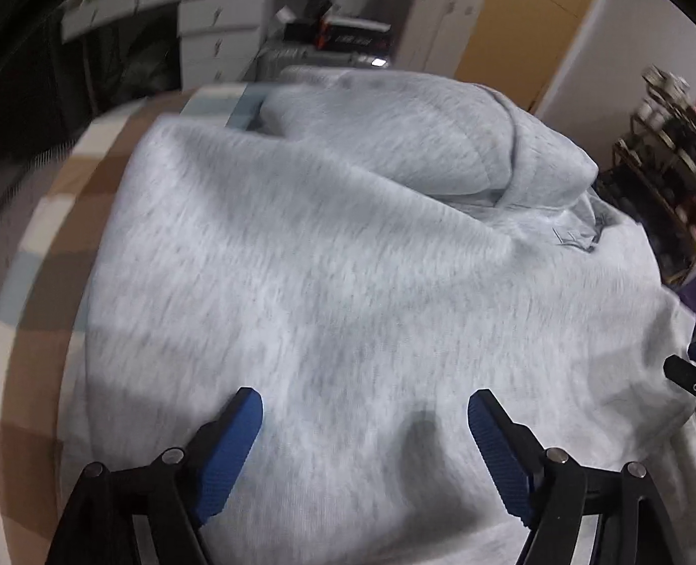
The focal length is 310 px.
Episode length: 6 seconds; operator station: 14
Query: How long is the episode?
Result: 6 seconds
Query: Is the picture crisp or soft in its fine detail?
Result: The picture is rather soft and grainy, with little fine detail.
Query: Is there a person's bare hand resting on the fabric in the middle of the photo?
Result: No, there is no hand on the fabric.
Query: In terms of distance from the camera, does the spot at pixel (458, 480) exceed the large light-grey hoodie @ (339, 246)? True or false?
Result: False.
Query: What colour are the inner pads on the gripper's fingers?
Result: The inner pads are blue.
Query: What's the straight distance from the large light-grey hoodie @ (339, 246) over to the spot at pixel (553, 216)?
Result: 19.2 centimeters.
